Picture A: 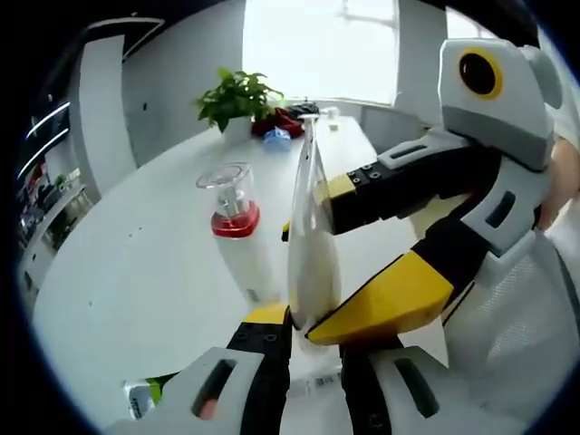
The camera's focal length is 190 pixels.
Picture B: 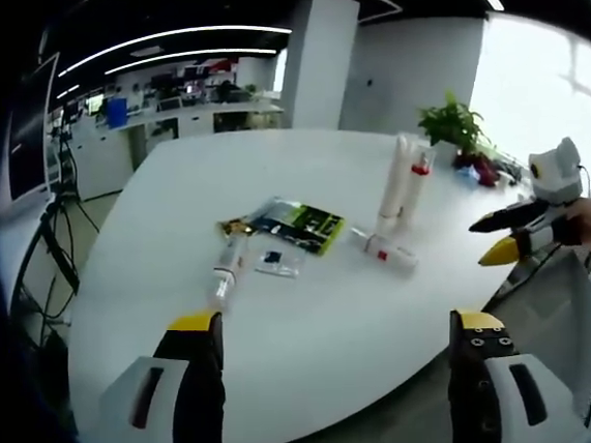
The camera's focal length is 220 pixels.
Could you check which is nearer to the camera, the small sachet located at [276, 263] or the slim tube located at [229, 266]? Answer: Of the slim tube located at [229, 266] and the small sachet located at [276, 263], the one nearer the lens is the slim tube.
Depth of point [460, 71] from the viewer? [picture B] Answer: The photo places point [460, 71] at a depth of 148.2 centimeters.
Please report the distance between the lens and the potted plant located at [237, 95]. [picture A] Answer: From the lens, the potted plant located at [237, 95] is about 62.0 centimeters away.
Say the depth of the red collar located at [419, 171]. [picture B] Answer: Along the camera's viewing axis, the red collar located at [419, 171] is 33.8 centimeters out.
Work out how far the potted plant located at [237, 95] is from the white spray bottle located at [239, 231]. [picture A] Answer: The distance of the potted plant located at [237, 95] from the white spray bottle located at [239, 231] is about 75.3 centimeters.
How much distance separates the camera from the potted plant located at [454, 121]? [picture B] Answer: The potted plant located at [454, 121] sits 75.7 centimeters from the camera.
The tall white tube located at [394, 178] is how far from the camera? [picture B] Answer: The photo places the tall white tube located at [394, 178] at a depth of 32.9 centimeters.
